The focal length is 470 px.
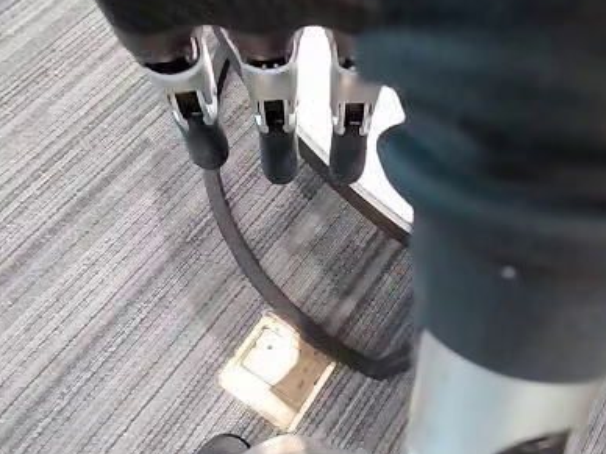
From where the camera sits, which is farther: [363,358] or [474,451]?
[363,358]

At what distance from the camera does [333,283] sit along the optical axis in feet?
2.088

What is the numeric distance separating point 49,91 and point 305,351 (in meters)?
0.493

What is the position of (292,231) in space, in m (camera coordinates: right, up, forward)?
(-0.013, -0.008, 0.657)

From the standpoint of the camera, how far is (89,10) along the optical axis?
0.738m

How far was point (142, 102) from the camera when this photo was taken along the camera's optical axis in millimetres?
701

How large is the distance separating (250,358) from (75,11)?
550 mm

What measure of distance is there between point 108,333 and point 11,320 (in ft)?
0.365

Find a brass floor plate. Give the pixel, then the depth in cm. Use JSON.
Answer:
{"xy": [275, 364], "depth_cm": 58.9}

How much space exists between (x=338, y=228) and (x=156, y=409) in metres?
0.332

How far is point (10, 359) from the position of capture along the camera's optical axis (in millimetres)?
558

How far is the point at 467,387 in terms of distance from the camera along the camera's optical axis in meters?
0.073

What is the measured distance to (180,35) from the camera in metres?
0.109

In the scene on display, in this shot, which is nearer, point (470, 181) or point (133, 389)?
point (470, 181)

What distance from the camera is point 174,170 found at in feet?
2.203

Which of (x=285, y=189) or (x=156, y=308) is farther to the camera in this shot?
(x=285, y=189)

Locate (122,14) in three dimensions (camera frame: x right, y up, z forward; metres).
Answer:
(-0.031, 0.036, 0.088)

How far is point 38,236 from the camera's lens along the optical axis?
2.025 ft
